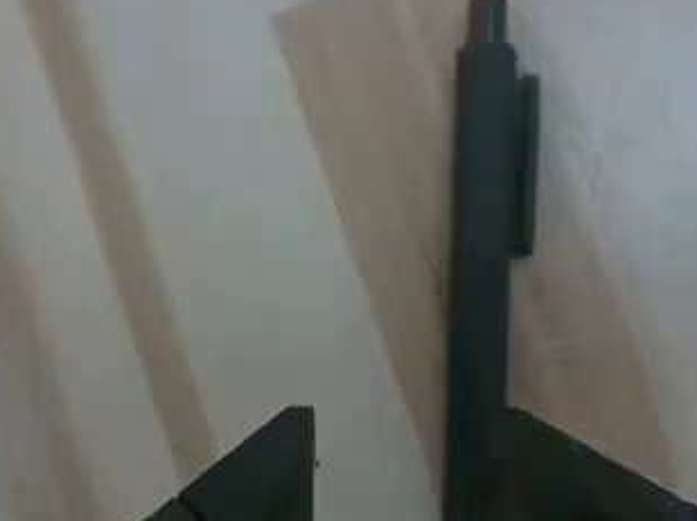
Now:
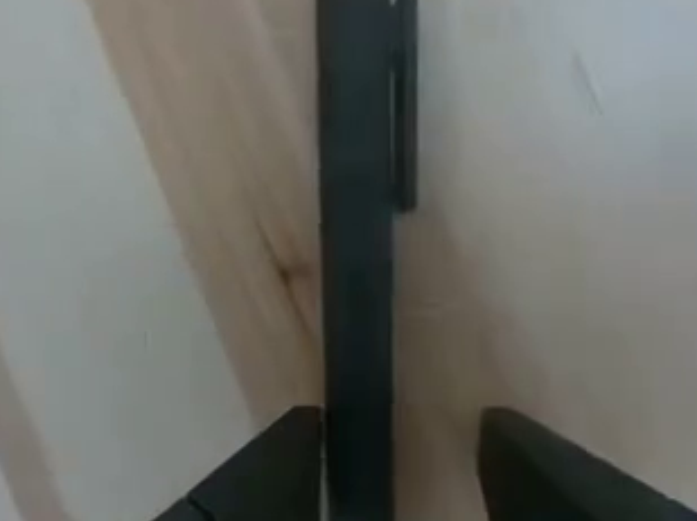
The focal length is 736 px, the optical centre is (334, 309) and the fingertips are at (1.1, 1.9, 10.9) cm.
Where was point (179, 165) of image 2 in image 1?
[361, 211]
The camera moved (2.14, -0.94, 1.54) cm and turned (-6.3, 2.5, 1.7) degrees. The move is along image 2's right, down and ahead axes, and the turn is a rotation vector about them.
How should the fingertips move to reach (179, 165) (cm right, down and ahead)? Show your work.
Match in image 1: (361, 211)
Lens distortion: small
Corrected for the turn = (361, 211) rotated by (6.3, -2.5, -1.7) degrees = (325, 127)
Disparity in x = 325 - 179 = 146 px
Pixels from centre = 325 - 334 = -9 px
Depth = (focal length * move right - pixels from centre * move ahead) / disparity = (736 * 2.14 - (-9) * 1.54) / 146 = (1575.04 - (-13.86)) / 146 = 1588.9 / 146 = 10.9 cm
Right of the camera = (x - centre x) * depth / focal length = (179 - 334) * 10.9 / 736 = -2.3 cm
Down from the camera = (y - centre y) * depth / focal length = (165 - 309) * 10.9 / 736 = -2.1 cm
From the fingertips = (right, down, depth) - fingertips = (-2.3, -2.1, 10.9) - (1.1, 1.9, 10.9) = (-3.4, -4.0, 0.0) cm
Between the fingers? no
